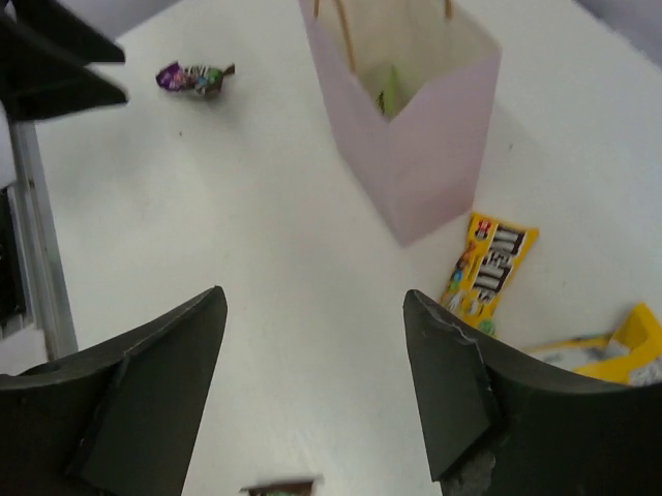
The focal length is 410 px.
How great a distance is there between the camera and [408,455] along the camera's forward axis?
1.144ft

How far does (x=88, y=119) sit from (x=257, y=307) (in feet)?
1.369

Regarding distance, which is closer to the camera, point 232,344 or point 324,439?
point 324,439

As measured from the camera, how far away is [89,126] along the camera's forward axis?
589 mm

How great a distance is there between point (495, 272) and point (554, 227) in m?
0.084

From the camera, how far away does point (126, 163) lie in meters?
0.546

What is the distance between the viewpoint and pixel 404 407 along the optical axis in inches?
14.26

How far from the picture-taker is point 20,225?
0.552 m

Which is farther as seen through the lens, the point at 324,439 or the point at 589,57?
the point at 589,57

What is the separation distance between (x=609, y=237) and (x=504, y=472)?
380 millimetres

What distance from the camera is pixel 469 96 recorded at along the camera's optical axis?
254 millimetres

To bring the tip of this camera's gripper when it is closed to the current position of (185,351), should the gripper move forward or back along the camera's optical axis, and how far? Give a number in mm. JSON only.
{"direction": "back", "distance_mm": 37}

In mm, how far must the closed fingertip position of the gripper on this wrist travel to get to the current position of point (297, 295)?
276

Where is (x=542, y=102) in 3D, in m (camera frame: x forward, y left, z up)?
(0.431, -0.227, 0.163)

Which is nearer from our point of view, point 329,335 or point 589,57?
point 329,335

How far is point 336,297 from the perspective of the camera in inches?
16.23

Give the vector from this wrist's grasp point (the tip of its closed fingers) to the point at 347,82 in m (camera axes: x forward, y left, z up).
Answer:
(0.110, -0.016, 0.127)

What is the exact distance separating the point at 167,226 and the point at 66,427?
0.462 metres

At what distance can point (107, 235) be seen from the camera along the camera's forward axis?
1.676ft

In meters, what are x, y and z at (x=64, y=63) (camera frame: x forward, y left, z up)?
(0.312, 0.208, 0.149)

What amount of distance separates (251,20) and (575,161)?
475 mm

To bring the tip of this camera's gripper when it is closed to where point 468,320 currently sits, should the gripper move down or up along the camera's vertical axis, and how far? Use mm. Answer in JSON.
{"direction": "down", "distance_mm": 42}

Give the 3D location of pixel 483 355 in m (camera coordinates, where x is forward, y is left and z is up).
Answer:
(0.087, -0.033, -0.022)

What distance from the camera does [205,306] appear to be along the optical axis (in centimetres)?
13.0

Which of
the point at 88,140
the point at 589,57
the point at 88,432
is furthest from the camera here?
the point at 88,140

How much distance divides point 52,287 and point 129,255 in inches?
4.47

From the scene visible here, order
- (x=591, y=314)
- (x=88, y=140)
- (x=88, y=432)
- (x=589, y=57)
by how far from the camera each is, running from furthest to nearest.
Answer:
(x=88, y=140), (x=589, y=57), (x=591, y=314), (x=88, y=432)
